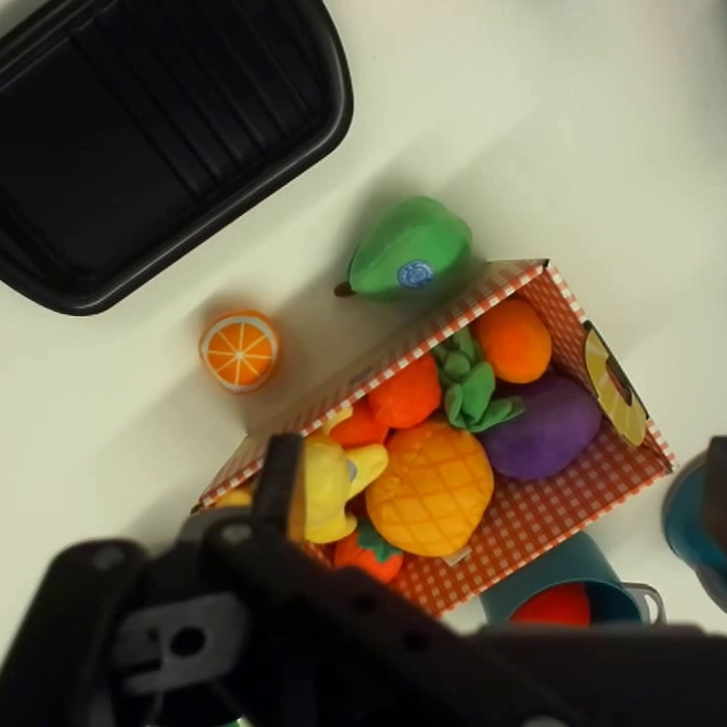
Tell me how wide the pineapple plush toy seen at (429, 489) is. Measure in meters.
about 0.074 meters
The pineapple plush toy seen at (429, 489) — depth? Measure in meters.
about 0.490 meters
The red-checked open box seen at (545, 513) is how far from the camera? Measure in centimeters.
about 51.3 centimeters
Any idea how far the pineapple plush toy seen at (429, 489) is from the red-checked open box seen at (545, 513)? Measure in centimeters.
about 8.9 centimeters
